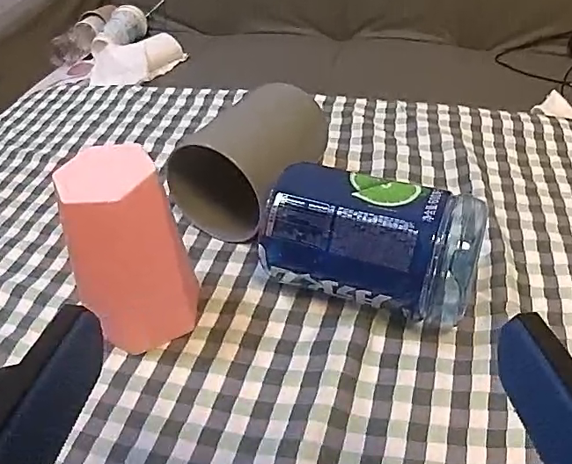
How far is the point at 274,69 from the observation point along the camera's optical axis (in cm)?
102.3

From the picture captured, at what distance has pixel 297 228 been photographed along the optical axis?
0.273 m

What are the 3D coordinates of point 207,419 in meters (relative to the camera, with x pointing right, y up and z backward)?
(-0.038, -0.091, -0.249)

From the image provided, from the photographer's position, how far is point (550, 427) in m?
0.084

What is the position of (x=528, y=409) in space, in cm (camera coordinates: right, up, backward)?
(4.6, -3.5, -9.3)

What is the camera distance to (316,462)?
0.749ft

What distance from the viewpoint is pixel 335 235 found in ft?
0.876

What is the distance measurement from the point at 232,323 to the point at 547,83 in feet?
2.917

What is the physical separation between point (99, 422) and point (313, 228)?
0.146 meters

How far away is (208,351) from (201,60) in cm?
90.1

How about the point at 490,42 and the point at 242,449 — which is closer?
the point at 242,449

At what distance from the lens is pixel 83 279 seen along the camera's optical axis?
257 mm

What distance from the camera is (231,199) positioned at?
1.220ft

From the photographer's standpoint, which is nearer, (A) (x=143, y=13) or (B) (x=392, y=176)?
(B) (x=392, y=176)

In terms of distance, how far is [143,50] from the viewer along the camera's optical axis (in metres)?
1.008

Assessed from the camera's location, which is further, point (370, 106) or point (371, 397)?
point (370, 106)

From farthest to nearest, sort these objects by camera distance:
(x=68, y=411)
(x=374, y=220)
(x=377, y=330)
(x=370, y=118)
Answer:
(x=370, y=118)
(x=377, y=330)
(x=374, y=220)
(x=68, y=411)

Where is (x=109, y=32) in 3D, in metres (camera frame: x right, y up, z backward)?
(-0.382, 0.417, -1.062)

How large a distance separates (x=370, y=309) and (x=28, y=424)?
234 millimetres

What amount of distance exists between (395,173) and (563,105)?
22.41 inches

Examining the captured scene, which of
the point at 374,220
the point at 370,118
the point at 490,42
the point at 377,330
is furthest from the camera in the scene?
the point at 490,42

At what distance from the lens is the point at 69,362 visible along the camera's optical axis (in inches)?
3.75

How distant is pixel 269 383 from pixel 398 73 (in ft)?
2.757
